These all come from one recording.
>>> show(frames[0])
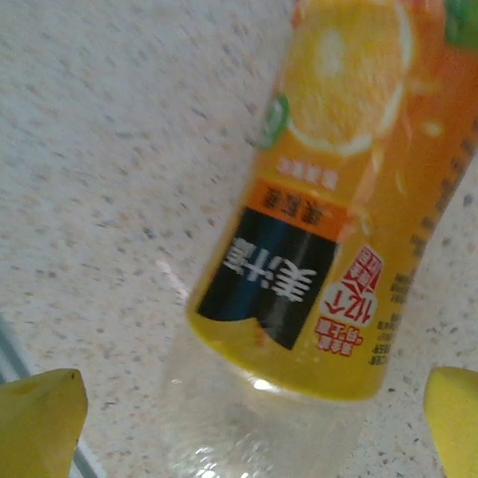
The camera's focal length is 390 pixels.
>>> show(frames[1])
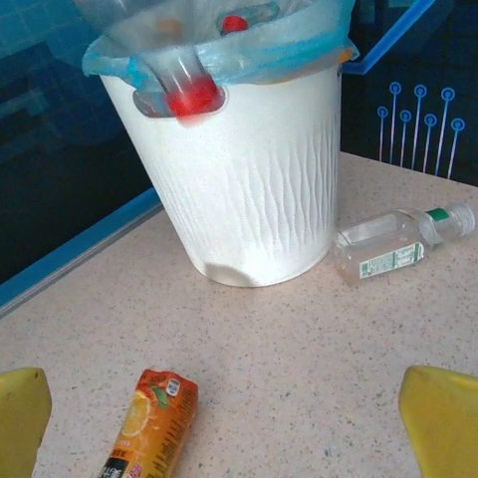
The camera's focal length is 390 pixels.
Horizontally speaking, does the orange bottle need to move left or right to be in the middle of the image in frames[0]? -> Left
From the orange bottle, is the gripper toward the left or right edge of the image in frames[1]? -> Right
